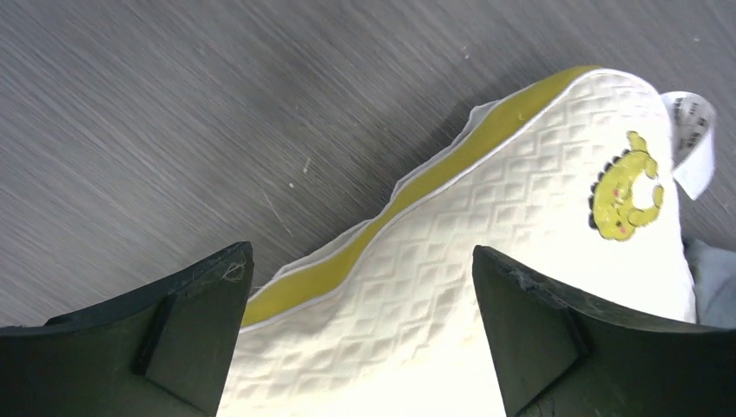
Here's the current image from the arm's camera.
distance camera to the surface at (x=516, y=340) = 0.106 m.
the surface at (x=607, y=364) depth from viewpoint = 0.066 m.
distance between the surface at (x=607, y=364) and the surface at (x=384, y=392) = 0.132 m.
